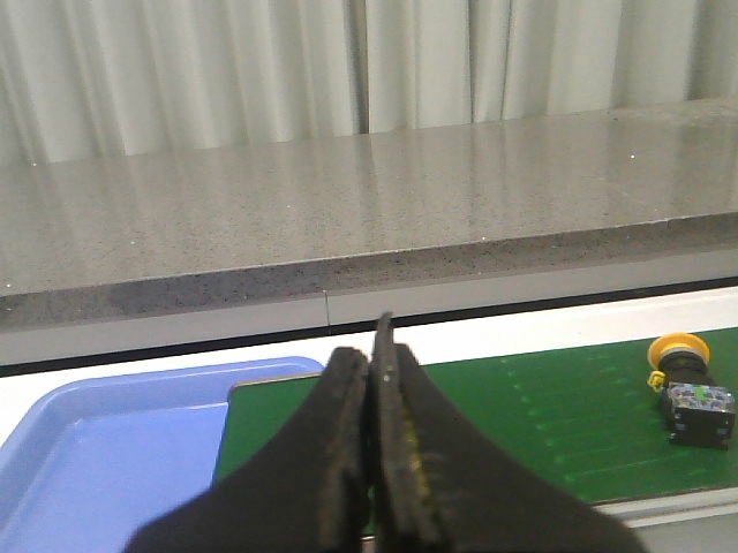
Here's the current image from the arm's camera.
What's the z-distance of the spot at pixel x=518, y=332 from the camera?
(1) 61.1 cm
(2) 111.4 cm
(1) 61.1 cm
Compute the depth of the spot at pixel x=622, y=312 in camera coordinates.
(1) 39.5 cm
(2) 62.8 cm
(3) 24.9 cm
(2) 62.8 cm
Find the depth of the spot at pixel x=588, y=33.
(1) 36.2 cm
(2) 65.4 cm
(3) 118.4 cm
(3) 118.4 cm
